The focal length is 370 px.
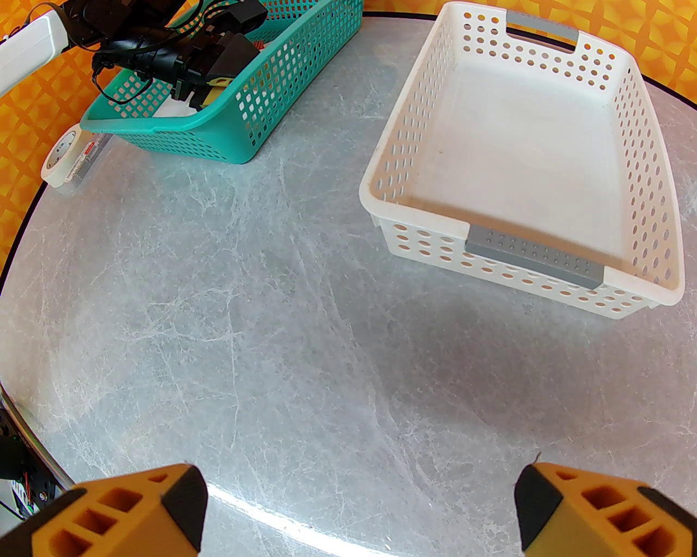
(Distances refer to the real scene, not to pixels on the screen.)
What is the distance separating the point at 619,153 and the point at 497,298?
21.0 centimetres

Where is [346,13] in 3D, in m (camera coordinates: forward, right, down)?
(0.324, -0.010, -0.335)

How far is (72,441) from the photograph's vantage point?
0.906 feet

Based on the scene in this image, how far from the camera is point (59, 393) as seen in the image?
0.977ft

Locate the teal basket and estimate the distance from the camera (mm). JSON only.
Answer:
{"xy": [261, 109], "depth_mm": 294}

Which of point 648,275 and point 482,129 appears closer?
point 648,275

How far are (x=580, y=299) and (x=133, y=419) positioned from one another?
0.376 m

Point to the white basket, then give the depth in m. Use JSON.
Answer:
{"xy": [424, 245], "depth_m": 0.231}

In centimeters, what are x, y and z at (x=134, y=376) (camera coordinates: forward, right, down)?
(28.4, -20.2, 7.0)

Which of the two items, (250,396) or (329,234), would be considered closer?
(250,396)

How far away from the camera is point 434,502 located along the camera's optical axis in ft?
0.698

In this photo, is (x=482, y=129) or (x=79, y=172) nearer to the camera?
(x=482, y=129)

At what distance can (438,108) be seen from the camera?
1.013ft

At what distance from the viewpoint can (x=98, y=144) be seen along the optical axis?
1.367ft

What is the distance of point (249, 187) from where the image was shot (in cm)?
32.5

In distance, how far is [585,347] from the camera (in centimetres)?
22.5

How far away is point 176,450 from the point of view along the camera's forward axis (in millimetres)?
255

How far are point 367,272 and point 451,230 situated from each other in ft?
0.333

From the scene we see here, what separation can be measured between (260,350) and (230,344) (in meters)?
0.028
